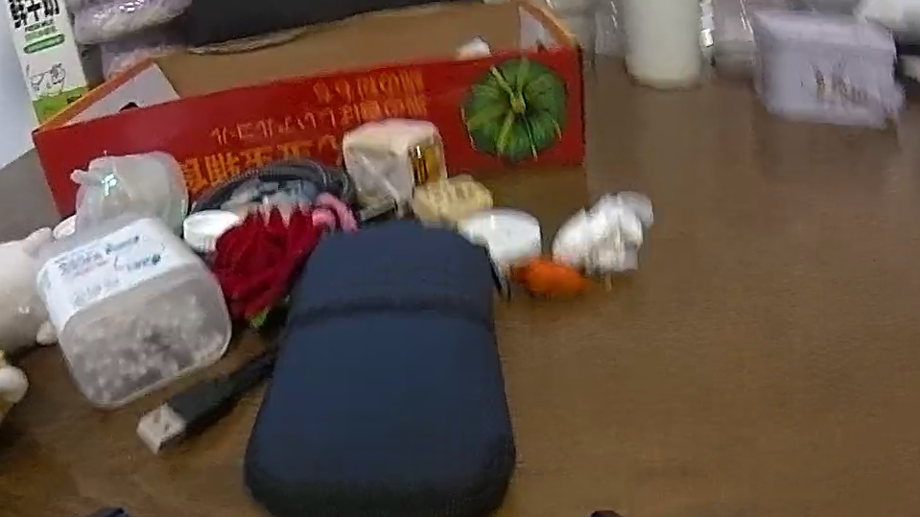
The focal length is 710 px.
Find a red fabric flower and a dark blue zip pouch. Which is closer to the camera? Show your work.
Red fabric flower: at (269, 251), depth ~ 27.5 cm
Dark blue zip pouch: at (389, 376), depth ~ 19.3 cm
Comparison: 19.3 < 27.5
Answer: dark blue zip pouch
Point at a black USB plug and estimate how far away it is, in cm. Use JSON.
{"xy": [192, 410], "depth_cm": 23.2}
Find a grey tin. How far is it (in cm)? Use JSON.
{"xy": [830, 69], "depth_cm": 38.4}
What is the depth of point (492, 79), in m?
0.344
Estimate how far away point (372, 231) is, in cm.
26.5
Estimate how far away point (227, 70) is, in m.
0.570
